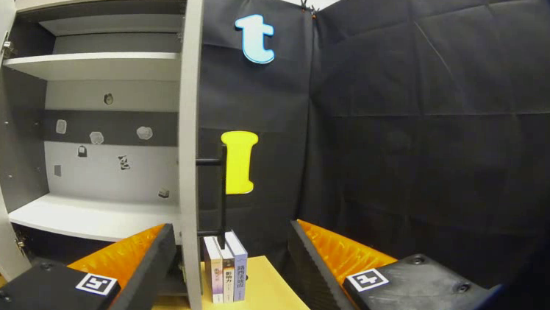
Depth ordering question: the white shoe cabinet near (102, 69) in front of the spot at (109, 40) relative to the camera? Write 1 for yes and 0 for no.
1
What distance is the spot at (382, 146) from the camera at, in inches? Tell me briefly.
Measured from the camera, the spot at (382, 146) is 30.9 in away.
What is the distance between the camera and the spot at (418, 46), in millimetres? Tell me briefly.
The spot at (418, 46) appears at a camera distance of 615 mm.
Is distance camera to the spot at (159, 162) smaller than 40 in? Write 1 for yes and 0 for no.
1
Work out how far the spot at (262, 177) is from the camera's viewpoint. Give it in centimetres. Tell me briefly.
The spot at (262, 177) is at a depth of 104.4 cm.
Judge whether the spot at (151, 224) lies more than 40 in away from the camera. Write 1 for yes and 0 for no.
0
